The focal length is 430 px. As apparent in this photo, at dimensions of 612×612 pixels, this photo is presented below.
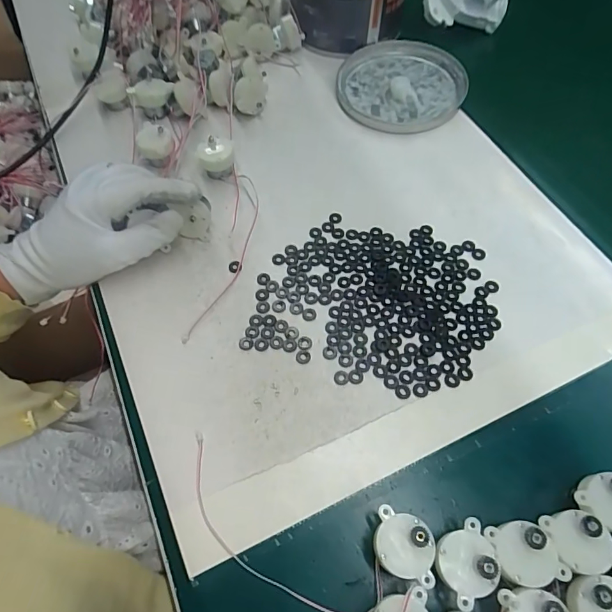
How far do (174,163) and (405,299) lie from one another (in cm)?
25.3

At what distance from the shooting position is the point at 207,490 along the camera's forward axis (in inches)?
10.49

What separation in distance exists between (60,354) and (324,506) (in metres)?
0.34

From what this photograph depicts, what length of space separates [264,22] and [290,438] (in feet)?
1.43

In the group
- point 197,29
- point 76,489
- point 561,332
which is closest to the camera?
point 76,489

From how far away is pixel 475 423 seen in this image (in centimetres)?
28.7

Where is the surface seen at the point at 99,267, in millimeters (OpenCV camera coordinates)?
(-158, -29, 326)

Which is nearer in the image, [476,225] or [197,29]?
[476,225]

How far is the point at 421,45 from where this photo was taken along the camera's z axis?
48.0 centimetres

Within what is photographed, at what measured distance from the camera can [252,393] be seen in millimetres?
297

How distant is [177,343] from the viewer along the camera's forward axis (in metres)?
0.32

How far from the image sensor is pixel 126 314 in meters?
0.33

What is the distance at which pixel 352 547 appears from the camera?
0.25m

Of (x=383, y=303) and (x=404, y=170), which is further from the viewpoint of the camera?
(x=404, y=170)

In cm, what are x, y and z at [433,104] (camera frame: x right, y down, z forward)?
(12.9, -20.3, 44.6)

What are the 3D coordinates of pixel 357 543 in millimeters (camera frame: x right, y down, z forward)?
(31, 145, 253)

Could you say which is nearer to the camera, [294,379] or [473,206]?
[294,379]

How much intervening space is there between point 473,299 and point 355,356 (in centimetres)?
10.5

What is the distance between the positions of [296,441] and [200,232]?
0.619 feet

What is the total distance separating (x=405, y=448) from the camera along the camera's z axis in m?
0.28

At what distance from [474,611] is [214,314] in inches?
9.71

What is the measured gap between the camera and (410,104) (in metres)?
0.45

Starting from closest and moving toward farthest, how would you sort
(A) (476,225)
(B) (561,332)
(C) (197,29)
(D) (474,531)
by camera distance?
(D) (474,531) → (B) (561,332) → (A) (476,225) → (C) (197,29)
